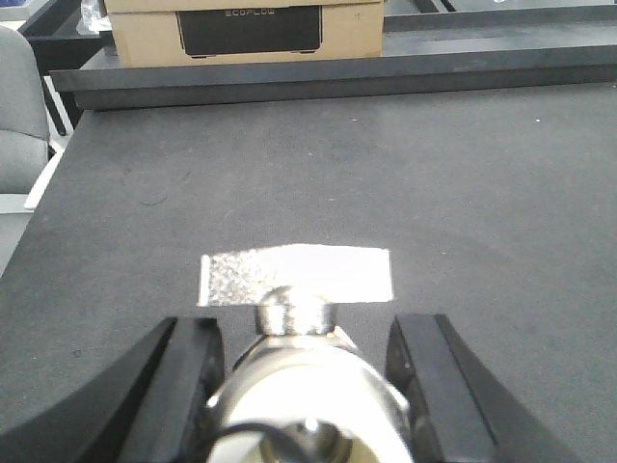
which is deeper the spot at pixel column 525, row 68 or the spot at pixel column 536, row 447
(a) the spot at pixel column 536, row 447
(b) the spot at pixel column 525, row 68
(b) the spot at pixel column 525, row 68
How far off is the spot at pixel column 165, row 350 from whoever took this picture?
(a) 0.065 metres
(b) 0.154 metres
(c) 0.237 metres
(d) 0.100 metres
(d) 0.100 metres
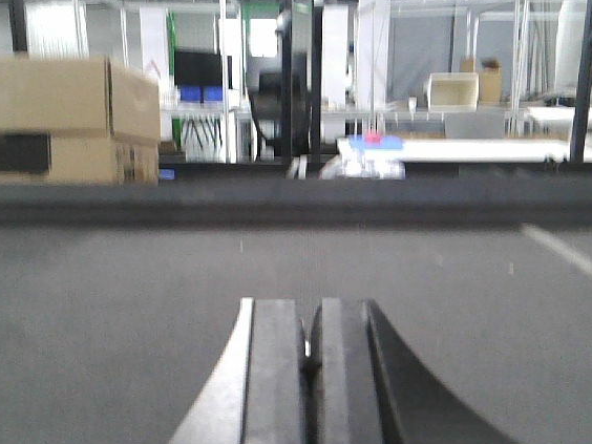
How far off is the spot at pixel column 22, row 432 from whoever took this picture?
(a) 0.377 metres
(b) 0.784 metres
(a) 0.377 metres
